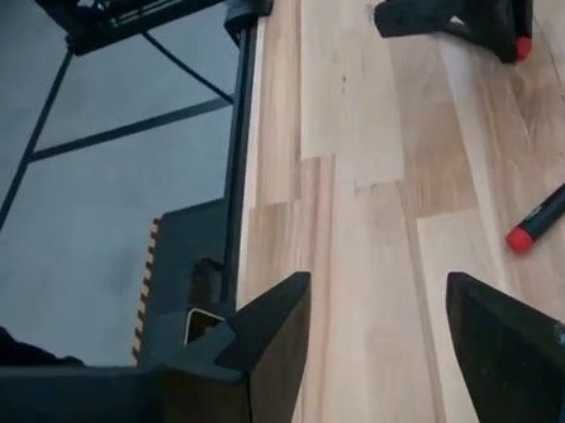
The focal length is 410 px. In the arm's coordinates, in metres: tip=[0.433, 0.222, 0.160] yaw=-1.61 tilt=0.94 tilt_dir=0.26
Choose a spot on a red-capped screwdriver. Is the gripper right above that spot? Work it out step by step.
Red-capped screwdriver: pixel (521, 238)
Where the gripper would land: (463, 373)
Error right in the image ≈ 0.046 m
Error up in the image ≈ 0.073 m
Image right, in the arm's axes = (cos(yaw), sin(yaw)) = (cos(-1.61), sin(-1.61)) = (-0.039, -0.999)
Image up, in the arm's axes = (-sin(yaw), cos(yaw)) = (0.999, -0.039)
Move = error right × image right + error up × image up = 0.046 × (-0.039, -0.999) + 0.073 × (0.999, -0.039) = (0.071, -0.049) m
Goal = tip + move = (0.433, 0.222) + (0.071, -0.049) = (0.504, 0.173) m
Distance to move = √(0.071² + (-0.049)²) = 0.086 m
Lined up (within 0.02 m)? 0.086 ≥ 0.02, so no
